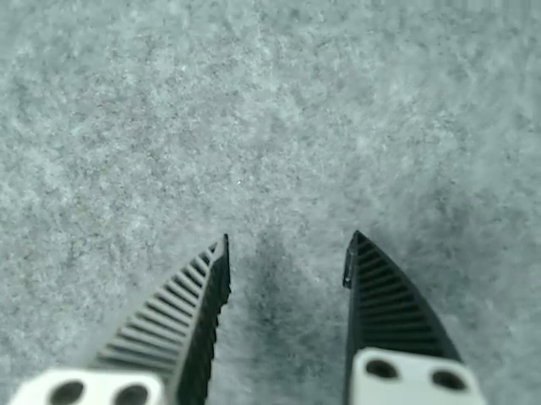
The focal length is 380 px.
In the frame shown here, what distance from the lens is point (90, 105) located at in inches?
5.69

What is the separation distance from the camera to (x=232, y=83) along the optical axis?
0.481 ft

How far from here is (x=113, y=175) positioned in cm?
14.4

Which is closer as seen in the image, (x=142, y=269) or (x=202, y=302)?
(x=202, y=302)

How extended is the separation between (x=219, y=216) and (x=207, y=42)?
6.7cm

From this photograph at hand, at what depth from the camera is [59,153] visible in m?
0.14

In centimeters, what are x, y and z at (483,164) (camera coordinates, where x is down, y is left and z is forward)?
(-1.5, -8.3, 14.8)

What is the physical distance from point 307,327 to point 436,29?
12.6cm

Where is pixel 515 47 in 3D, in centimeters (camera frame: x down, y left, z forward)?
(-6.2, -9.7, 15.1)

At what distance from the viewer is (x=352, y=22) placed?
0.489 ft

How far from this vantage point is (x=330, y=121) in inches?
5.79

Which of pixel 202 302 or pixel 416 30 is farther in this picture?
pixel 416 30

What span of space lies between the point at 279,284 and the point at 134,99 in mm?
89

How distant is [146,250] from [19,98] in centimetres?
7.5

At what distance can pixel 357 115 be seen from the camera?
0.484 feet

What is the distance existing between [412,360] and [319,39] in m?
0.12

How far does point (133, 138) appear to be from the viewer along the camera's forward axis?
14.5 centimetres

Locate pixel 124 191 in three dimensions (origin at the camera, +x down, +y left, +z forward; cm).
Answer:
(-0.5, 5.4, 14.4)

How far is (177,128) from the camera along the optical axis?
0.14m

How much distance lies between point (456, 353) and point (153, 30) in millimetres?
144
